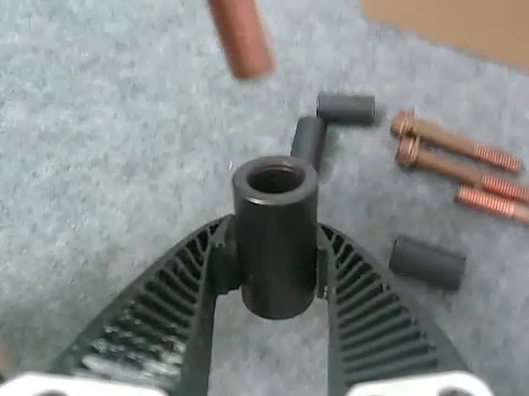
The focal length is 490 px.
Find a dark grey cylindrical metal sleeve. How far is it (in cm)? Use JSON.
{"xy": [276, 228], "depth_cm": 11.0}
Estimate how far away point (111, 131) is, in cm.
30.4
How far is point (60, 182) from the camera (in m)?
0.286
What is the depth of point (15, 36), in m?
0.356
